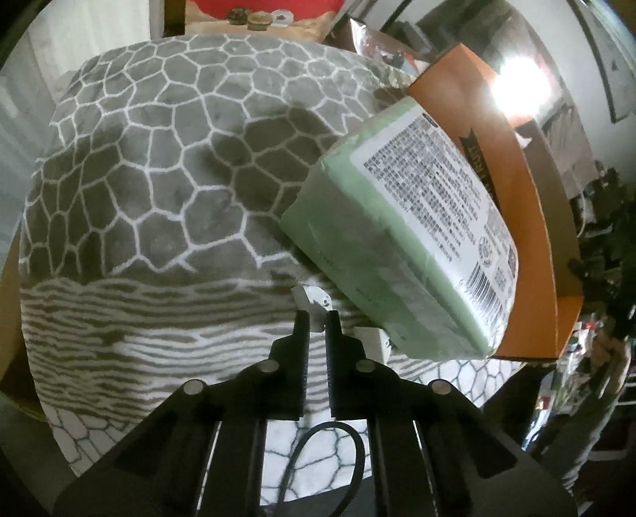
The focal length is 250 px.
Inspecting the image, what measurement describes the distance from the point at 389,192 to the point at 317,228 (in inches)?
1.54

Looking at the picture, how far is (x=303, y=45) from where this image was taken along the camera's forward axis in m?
0.179

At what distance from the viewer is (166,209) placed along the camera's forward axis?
0.123m

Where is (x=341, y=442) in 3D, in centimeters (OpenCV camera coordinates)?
(1.8, 12.7, 13.3)

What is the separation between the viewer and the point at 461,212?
94mm

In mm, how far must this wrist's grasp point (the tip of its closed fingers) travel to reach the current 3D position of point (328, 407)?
62

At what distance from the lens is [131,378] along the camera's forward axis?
0.100 metres

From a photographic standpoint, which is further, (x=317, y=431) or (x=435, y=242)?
(x=317, y=431)

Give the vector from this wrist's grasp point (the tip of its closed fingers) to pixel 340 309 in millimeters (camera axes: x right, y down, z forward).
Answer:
(16, -2, 20)

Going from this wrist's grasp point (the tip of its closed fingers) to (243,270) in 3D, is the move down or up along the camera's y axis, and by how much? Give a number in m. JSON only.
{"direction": "up", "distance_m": 0.027}

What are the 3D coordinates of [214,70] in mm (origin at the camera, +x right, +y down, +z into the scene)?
(-82, -151, 144)

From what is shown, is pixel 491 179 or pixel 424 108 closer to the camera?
pixel 491 179

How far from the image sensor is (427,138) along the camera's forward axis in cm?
9.7

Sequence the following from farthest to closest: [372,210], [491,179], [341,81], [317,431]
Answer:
1. [341,81]
2. [491,179]
3. [317,431]
4. [372,210]

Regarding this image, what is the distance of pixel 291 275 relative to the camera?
0.144 meters

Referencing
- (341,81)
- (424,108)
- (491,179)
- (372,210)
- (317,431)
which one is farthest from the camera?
(424,108)

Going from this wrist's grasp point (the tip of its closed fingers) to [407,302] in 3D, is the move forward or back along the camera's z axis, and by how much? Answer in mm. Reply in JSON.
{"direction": "back", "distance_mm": 23}

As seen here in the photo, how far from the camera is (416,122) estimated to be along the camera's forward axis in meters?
0.097

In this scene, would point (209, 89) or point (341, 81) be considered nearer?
point (209, 89)

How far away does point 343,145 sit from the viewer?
0.081 m

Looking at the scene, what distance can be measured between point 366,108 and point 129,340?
251 mm

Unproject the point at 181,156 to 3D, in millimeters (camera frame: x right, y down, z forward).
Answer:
(-85, -64, 130)

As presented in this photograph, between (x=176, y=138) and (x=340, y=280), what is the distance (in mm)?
139

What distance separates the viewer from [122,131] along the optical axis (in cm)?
11.5

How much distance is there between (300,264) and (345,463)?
5.84 inches

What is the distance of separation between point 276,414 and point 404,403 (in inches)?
1.55

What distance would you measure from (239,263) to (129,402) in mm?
115
